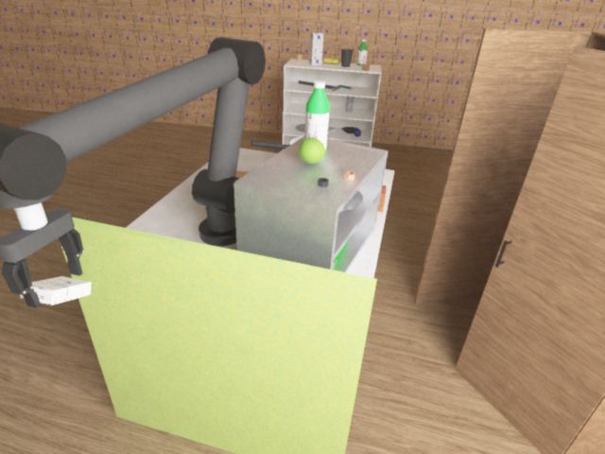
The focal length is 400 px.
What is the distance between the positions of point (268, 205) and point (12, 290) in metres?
0.53

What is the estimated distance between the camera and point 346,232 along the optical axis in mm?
1062

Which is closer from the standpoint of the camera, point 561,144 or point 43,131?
point 43,131

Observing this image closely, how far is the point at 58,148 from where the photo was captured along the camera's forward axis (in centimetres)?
67.6

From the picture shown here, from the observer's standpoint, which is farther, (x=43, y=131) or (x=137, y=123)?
(x=137, y=123)

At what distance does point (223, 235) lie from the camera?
1.23 metres

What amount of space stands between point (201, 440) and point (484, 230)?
1.49 meters

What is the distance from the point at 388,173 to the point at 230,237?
2.777 ft

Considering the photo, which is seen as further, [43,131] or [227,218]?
[227,218]

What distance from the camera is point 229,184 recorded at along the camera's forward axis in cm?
114.6

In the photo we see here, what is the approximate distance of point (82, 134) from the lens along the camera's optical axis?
0.73m

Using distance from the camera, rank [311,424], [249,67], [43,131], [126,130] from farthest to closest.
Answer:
[311,424], [249,67], [126,130], [43,131]

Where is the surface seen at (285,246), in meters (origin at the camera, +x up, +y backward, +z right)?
(-0.048, -1.004, -0.044)

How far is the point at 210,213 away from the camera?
1.21 metres

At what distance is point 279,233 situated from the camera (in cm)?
99.2

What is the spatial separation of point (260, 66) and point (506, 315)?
1.17 metres

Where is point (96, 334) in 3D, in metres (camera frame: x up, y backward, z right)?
(-0.329, -1.234, -0.630)

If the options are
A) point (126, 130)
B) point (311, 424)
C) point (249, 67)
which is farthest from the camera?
point (311, 424)

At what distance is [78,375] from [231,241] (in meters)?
0.94

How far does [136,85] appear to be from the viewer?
837mm

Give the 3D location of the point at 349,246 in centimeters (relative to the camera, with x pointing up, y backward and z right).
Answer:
(-6.0, -124.0, 14.4)

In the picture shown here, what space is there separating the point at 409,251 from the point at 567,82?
1480 millimetres

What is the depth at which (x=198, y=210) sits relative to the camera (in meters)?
1.42
